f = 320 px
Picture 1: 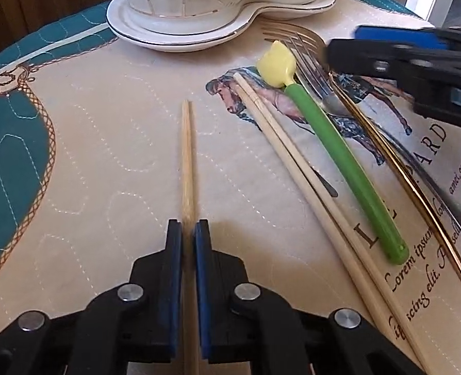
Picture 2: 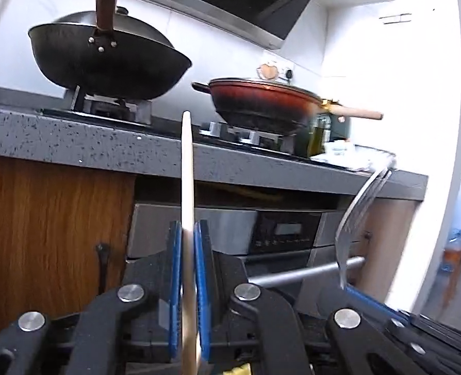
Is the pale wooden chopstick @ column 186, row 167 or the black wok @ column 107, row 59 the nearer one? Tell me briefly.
Going with the pale wooden chopstick.
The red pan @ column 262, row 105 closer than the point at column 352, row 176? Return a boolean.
false
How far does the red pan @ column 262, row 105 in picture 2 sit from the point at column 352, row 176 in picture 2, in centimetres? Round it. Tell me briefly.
Estimated: 28 centimeters.
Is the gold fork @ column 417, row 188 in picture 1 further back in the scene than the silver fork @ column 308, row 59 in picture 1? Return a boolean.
false
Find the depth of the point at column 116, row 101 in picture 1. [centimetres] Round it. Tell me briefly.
Depth: 16 centimeters.
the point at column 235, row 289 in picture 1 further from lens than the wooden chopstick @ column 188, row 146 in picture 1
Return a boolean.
false
